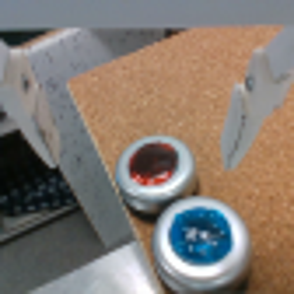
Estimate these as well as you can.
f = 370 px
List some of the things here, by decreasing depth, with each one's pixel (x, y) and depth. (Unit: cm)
- black keyboard: [26, 183]; 201.3 cm
- blue silver round jar: [152, 173]; 29.5 cm
- blue silver round jar: [201, 243]; 24.4 cm

